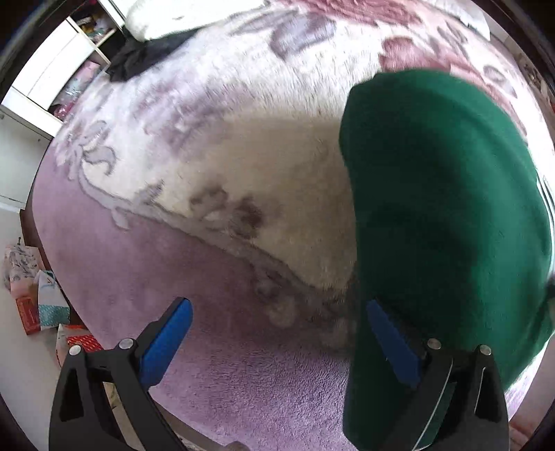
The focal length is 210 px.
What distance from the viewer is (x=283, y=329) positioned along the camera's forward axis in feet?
0.589

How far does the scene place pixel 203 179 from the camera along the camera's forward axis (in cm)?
20.8

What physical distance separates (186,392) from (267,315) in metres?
0.141

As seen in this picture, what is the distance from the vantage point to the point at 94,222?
0.720 feet

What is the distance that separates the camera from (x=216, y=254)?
0.195m

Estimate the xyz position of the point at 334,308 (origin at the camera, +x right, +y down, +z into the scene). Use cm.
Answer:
(5.0, 6.5, 17.8)

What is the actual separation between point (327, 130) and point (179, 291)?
224 millimetres

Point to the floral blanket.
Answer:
[242,146]

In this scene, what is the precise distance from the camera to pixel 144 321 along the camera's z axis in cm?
18.9

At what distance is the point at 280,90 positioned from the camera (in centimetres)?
21.7

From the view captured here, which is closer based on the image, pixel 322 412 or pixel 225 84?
pixel 322 412

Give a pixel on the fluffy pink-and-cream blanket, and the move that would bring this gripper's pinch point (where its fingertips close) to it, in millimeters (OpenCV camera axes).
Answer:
(215,166), offset (-65, -108, 78)

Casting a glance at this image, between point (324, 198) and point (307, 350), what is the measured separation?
0.463 feet

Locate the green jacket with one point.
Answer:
[443, 194]

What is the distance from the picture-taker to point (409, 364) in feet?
0.206

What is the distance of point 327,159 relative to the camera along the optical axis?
0.197m

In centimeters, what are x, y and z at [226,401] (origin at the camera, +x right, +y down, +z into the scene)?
(-5.5, 17.4, 17.1)

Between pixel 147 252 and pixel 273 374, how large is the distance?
0.597 ft
